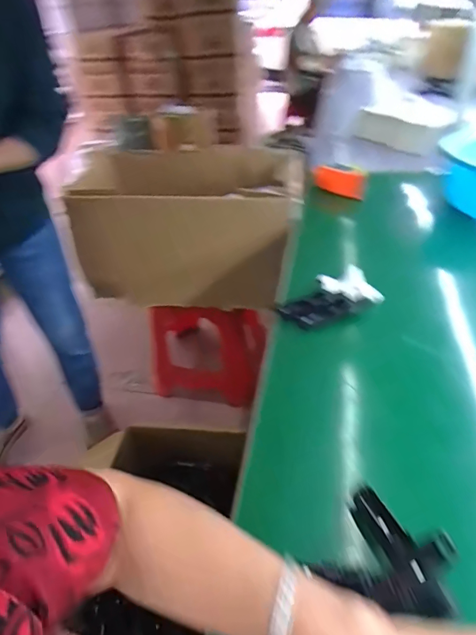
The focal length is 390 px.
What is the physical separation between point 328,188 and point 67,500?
107.3 cm

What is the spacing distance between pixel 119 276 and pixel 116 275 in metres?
0.013

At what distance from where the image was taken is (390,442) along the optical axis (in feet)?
2.007

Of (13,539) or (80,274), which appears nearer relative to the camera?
(13,539)

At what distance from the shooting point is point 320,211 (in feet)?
3.900

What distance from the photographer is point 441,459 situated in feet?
1.864

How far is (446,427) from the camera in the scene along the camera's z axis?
1.902 ft

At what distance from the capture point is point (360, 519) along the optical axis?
0.407 meters

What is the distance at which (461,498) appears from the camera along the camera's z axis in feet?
1.754

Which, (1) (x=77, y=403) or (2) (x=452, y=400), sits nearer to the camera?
(2) (x=452, y=400)

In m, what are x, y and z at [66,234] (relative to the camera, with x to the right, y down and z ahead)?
(-0.497, -0.240, 1.142)

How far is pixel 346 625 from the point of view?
0.239 m

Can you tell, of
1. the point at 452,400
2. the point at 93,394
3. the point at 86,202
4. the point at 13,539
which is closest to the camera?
the point at 13,539

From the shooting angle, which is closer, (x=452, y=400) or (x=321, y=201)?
(x=452, y=400)

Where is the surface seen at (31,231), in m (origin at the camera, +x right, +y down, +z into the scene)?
(-0.469, -0.197, 0.896)

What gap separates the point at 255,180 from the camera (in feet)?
4.246

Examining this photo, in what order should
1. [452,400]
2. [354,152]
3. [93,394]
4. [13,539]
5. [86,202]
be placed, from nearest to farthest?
[13,539]
[452,400]
[86,202]
[93,394]
[354,152]

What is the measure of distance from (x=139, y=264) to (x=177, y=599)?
1.104 m

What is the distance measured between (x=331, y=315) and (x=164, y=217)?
0.651m

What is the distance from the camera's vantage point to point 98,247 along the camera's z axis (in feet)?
4.000

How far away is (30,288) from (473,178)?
1134 millimetres

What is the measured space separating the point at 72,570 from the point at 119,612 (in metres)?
0.713

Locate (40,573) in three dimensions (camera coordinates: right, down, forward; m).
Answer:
(-0.105, 0.136, 0.210)
